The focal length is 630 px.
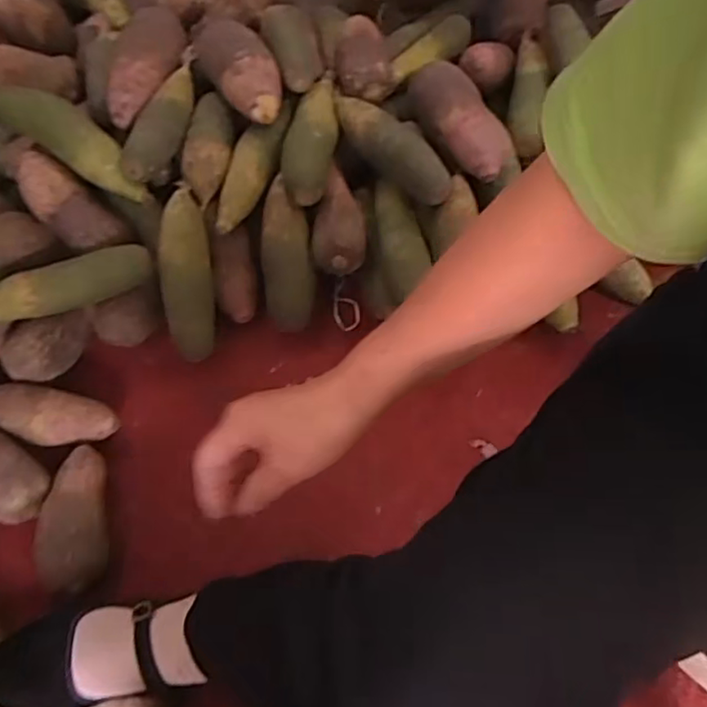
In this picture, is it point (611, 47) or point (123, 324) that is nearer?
point (611, 47)

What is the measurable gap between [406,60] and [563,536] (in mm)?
697

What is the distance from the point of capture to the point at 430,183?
2.398 ft

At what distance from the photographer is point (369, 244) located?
2.562 feet

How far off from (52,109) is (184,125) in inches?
6.05

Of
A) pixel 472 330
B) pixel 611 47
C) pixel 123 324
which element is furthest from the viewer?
pixel 123 324

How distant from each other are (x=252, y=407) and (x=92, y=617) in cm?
30.9

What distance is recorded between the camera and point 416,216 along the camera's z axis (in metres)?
0.76

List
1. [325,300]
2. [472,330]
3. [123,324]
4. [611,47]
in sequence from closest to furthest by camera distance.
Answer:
[611,47] < [472,330] < [123,324] < [325,300]

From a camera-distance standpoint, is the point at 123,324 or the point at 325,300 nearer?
the point at 123,324

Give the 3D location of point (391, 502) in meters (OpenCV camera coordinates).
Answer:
(0.043, 0.168, 0.701)

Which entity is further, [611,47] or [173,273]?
[173,273]

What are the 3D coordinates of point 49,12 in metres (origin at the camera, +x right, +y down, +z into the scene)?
(-0.457, -0.511, 0.942)

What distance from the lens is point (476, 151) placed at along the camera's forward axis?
0.73 metres

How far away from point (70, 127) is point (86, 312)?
8.59 inches

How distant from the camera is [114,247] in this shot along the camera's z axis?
713 millimetres

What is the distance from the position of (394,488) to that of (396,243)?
0.931 ft

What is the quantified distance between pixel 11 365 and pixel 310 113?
0.47 metres

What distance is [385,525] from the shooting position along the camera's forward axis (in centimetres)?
68.8

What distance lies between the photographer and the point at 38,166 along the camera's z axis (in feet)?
2.40

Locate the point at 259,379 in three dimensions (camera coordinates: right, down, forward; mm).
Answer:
(-118, 33, 778)

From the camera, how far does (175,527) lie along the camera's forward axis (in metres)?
0.68

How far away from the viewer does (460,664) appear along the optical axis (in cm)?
28.7
